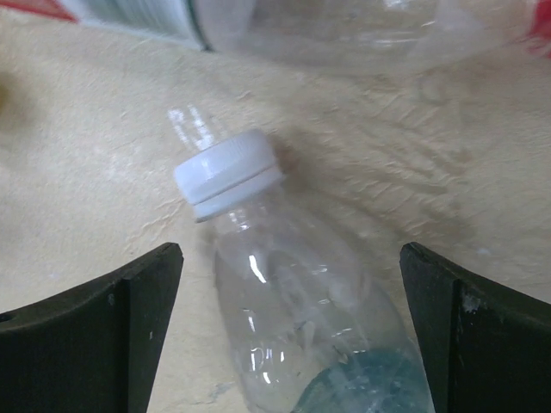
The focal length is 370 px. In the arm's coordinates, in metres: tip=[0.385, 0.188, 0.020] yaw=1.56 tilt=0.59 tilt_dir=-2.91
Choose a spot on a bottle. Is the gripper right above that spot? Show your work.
Bottle: at (325, 356)
Where the gripper would land: (291, 246)
Offset right in the image ≈ 0.016 m
Offset up in the image ≈ -0.055 m
Image right, in the arm's axes = (cos(yaw), sin(yaw)) = (cos(1.56), sin(1.56)) = (0.011, 1.000)
Image up, in the arm's axes = (-sin(yaw), cos(yaw)) = (-1.000, 0.011)
Move = offset right × image right + offset up × image up = 0.016 × (0.011, 1.000) + (-0.055) × (-1.000, 0.011) = (0.055, 0.015) m
New position = tip + move = (0.385, 0.188) + (0.055, 0.015) = (0.440, 0.203) m
Length of the move = √(0.055² + 0.015²) = 0.057 m
Lined up (within 0.02 m)? 0.057 ≥ 0.02, so no
